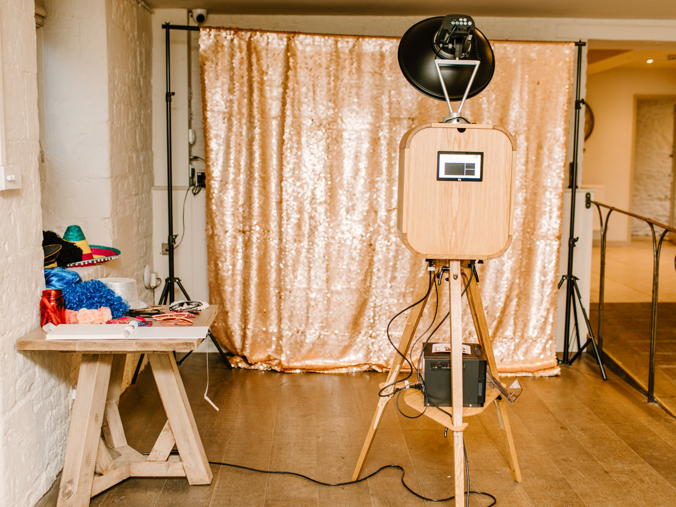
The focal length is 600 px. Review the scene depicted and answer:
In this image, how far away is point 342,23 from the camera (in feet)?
11.9

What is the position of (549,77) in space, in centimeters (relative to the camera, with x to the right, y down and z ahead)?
(120, -100, 339)

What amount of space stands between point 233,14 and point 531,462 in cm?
295

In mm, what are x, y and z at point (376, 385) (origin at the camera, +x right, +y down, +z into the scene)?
(216, 740, 3344)

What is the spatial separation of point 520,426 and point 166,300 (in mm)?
2104

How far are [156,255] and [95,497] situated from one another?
180 cm

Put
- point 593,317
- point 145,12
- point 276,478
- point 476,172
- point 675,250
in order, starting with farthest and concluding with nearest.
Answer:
point 675,250
point 593,317
point 145,12
point 276,478
point 476,172

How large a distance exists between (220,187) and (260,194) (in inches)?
9.3

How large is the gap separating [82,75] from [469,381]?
7.41 feet

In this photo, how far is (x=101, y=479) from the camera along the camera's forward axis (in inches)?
84.9

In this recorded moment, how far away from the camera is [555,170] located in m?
3.47

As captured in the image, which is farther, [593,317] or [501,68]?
[593,317]

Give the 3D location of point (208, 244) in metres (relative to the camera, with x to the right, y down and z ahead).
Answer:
(-0.76, -0.05, 3.49)

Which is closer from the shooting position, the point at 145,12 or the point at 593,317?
the point at 145,12

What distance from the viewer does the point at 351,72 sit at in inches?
131

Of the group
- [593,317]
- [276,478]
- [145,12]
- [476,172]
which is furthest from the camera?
[593,317]

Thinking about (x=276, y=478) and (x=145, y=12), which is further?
(x=145, y=12)

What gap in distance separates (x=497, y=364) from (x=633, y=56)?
4676 mm

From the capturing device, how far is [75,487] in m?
2.00

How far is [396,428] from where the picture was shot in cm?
277

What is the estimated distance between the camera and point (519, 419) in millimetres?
2905

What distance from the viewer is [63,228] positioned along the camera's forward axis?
2.91m

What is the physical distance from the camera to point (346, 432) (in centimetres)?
274
